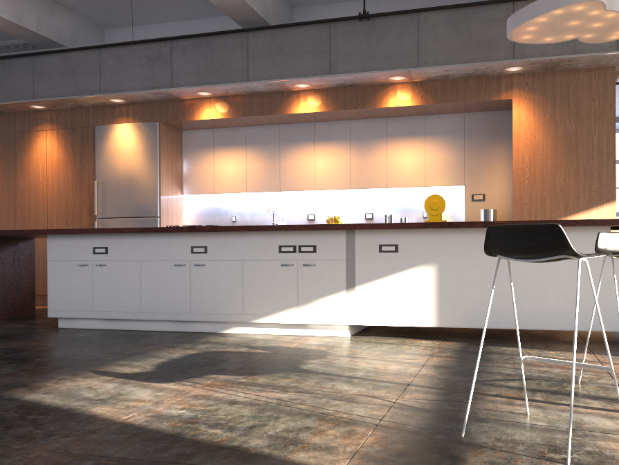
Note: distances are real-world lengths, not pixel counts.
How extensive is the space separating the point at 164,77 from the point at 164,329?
3.38 m

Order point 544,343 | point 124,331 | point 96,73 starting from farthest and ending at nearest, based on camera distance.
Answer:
point 96,73 → point 124,331 → point 544,343

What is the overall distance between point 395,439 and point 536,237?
0.94 meters

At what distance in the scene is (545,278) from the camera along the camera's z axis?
466cm

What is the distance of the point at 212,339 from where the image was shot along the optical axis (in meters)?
5.18

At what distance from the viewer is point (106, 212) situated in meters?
8.38

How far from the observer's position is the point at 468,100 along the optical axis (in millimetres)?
6962

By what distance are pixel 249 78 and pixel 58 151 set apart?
316 cm

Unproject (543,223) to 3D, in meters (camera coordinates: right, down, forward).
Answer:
(0.84, -0.03, 2.16)

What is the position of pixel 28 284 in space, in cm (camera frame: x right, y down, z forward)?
(-326, 60, 734)

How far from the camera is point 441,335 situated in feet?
17.0

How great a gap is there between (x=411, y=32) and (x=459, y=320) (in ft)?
11.2

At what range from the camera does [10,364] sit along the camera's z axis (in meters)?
4.15

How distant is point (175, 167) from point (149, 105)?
867 millimetres

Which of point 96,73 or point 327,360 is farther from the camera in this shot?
point 96,73

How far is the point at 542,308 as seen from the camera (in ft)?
15.3

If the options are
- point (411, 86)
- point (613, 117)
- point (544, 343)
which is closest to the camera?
point (544, 343)

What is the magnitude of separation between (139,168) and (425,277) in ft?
15.4

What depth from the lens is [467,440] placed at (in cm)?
229

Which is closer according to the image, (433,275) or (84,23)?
(433,275)

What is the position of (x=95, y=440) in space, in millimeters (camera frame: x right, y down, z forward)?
(-831, 809, 2414)

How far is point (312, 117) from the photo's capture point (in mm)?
7834

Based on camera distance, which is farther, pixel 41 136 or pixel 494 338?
pixel 41 136
